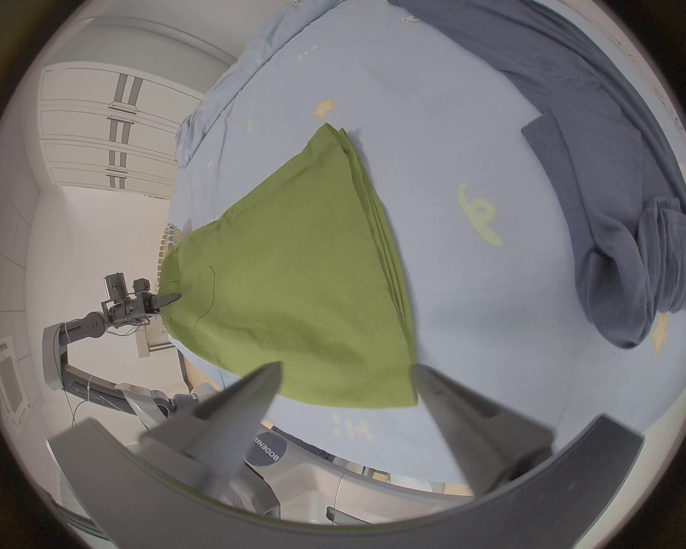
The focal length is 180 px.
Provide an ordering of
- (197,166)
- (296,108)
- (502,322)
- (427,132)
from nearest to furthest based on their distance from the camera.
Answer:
(502,322) → (427,132) → (296,108) → (197,166)

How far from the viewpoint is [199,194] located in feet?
1.525

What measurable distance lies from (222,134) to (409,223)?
629 millimetres

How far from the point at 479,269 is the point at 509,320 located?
0.139 ft

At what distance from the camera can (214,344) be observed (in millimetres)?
261

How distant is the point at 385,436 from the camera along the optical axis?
0.143m

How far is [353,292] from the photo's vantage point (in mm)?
162

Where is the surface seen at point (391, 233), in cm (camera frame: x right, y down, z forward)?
(4.0, -3.4, 14.8)

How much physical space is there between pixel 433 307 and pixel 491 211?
0.084 m

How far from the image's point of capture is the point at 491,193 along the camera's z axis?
107 millimetres

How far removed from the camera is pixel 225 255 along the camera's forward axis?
28.5 cm

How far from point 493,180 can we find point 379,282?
12.1 cm

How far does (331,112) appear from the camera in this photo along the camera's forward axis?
0.623 ft

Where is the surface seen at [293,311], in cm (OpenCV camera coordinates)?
(-5.5, 4.2, 20.4)

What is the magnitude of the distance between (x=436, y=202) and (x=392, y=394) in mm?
161

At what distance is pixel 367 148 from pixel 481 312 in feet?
0.580

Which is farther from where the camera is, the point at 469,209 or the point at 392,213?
the point at 392,213

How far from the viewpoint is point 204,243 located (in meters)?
0.312

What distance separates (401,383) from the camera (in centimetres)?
13.4

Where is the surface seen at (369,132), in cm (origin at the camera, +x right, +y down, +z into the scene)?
(2.8, -14.6, 16.2)

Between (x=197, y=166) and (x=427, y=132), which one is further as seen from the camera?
(x=197, y=166)

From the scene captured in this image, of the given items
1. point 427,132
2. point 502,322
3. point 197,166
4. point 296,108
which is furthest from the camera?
point 197,166

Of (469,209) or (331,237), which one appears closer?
(469,209)
